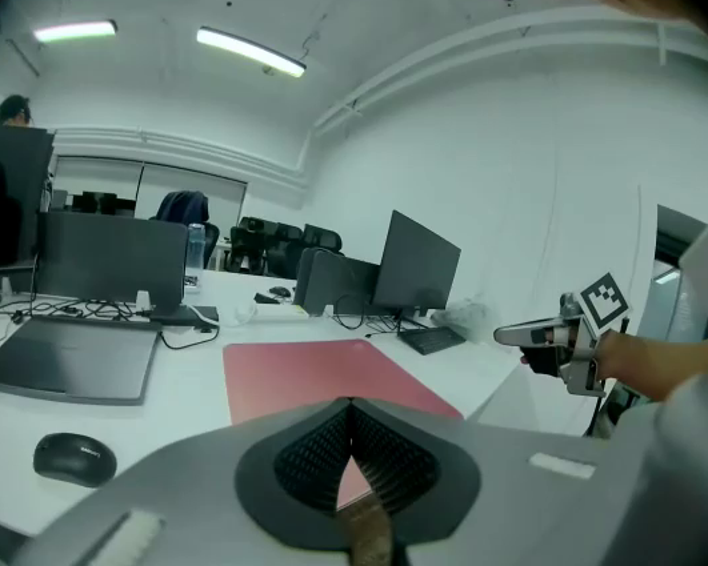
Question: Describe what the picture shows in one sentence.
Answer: A gripper points across a white office desk with a red mat, computer equipment and cables, while another hand-held gripper with a black-and-white marker is held out on the right.

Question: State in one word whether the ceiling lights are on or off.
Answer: On

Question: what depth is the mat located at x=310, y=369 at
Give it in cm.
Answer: 41.7 centimeters

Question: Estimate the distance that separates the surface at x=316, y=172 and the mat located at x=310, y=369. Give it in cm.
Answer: 367.3 centimeters

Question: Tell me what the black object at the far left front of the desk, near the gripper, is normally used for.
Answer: Moving a computer's cursor

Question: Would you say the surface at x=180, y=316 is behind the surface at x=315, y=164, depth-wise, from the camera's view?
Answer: No

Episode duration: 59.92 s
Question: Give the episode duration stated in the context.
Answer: 59.92 s

